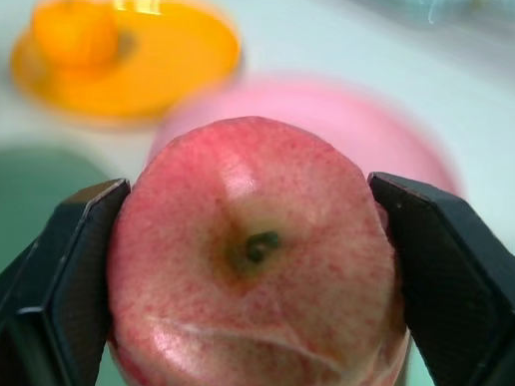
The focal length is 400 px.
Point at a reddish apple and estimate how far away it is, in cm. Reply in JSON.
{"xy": [255, 285], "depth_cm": 6.9}
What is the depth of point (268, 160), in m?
0.08
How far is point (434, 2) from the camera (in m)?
0.46
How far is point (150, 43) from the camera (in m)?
0.38
